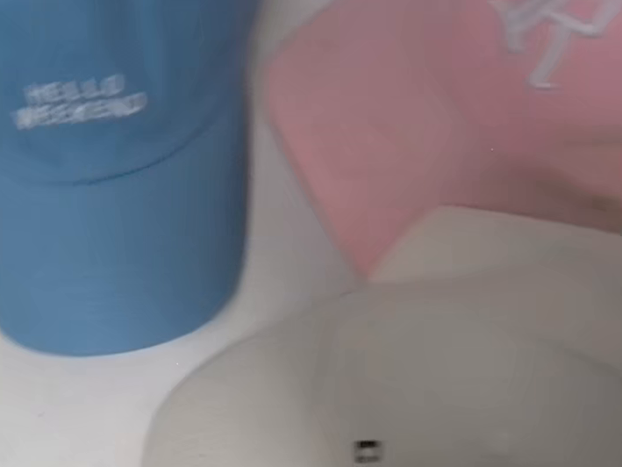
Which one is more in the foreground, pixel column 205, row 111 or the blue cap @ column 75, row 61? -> Going with the blue cap @ column 75, row 61.
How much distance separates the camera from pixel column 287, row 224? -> 31 cm or so.
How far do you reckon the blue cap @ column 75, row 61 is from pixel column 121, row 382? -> Close to 14 cm.
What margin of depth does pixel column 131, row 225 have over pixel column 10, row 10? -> Close to 5 cm.
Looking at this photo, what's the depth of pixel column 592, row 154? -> 30 cm or so.
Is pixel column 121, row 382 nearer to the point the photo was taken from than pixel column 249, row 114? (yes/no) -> yes
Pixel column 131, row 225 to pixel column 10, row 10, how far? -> It comes to 9 cm.
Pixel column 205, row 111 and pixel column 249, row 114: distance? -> approx 5 cm
